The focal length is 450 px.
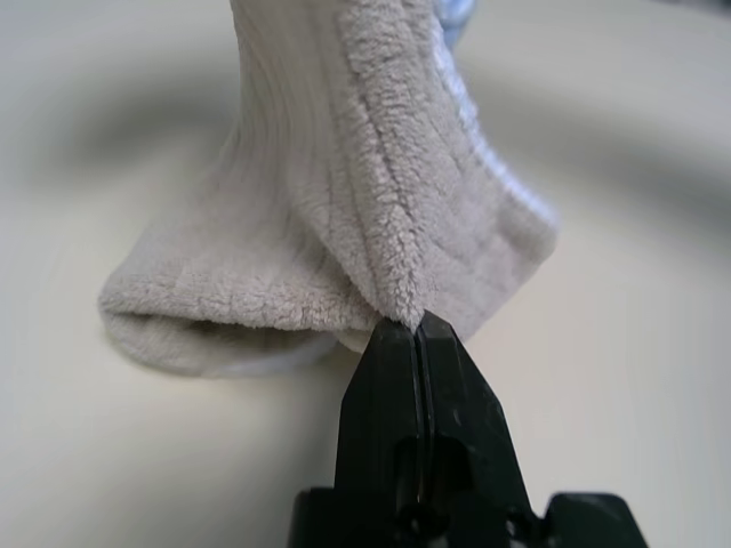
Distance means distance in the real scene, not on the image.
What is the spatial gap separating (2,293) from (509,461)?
232 mm

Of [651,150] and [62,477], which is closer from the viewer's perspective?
[62,477]

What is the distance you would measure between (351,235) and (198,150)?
194mm

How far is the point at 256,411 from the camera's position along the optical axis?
0.179 m

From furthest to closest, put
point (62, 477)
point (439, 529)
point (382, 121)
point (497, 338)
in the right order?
point (497, 338), point (62, 477), point (382, 121), point (439, 529)

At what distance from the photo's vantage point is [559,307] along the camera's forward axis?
234mm

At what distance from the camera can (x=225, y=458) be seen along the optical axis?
16.9 cm

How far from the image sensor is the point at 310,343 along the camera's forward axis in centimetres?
17.8

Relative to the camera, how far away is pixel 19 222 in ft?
0.759

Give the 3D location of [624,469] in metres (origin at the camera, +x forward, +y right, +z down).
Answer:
(0.185, 0.108, 0.078)

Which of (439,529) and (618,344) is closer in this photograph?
(439,529)

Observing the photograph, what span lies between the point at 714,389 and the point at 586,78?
11.52 inches

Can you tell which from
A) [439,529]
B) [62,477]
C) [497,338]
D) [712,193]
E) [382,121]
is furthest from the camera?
[712,193]

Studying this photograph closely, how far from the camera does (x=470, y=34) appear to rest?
16.50 inches

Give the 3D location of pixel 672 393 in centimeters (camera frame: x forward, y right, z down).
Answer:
(20.9, 14.4, 5.3)

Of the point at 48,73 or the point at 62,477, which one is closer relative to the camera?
the point at 62,477

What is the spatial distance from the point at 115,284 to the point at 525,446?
17.4cm

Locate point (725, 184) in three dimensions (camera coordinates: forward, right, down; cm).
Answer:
(31.5, 25.6, -6.9)

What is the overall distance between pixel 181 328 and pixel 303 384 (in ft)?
0.171

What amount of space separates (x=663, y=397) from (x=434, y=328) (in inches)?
6.41

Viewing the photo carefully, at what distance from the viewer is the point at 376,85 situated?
116 millimetres

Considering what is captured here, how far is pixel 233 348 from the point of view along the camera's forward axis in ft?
0.569

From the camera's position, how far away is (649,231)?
277 millimetres
